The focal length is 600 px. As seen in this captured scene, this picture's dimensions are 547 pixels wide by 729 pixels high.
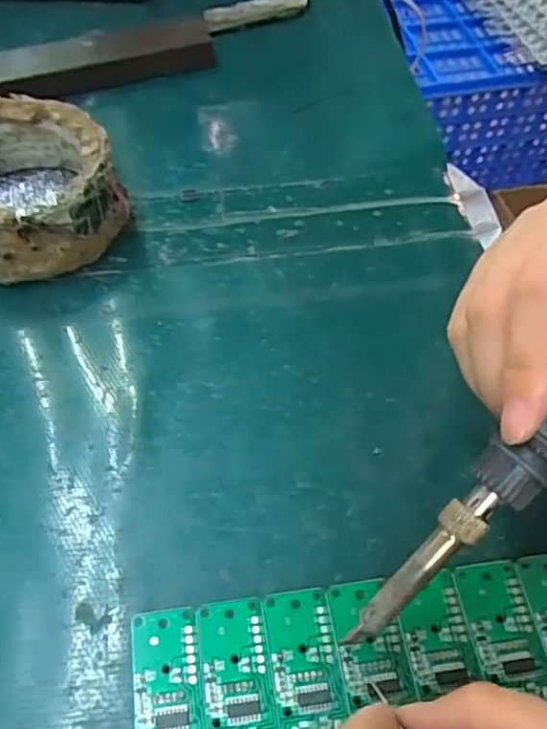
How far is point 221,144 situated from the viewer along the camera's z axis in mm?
338

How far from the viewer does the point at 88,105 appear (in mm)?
355

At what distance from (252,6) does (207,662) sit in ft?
1.27

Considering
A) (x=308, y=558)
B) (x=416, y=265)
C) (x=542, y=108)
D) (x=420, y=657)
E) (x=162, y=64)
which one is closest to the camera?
(x=420, y=657)

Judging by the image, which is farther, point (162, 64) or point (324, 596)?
point (162, 64)

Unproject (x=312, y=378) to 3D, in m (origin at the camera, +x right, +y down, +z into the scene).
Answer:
(0.016, 0.007, 0.258)

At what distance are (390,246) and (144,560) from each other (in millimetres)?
186

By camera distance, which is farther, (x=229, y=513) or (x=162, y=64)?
(x=162, y=64)

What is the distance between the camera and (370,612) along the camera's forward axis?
0.567 ft

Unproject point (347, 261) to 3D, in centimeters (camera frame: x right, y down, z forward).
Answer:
(3.5, -4.8, 29.3)

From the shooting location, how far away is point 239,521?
22.0 cm

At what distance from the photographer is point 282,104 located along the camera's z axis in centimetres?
36.0

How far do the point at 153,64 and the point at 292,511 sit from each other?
27.8 cm

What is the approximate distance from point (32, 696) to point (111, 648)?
0.092 ft

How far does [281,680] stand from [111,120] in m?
0.30

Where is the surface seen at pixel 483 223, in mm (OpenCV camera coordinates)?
(308, -204, 921)

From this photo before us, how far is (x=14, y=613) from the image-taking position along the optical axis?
7.78 inches

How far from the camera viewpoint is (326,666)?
0.18m

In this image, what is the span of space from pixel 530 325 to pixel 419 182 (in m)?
0.19

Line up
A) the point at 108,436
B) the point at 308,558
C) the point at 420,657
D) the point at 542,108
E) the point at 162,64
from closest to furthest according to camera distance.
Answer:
the point at 420,657, the point at 308,558, the point at 108,436, the point at 162,64, the point at 542,108

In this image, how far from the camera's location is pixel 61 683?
186mm

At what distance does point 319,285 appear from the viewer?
285 millimetres

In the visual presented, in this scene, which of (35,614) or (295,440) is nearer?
(35,614)
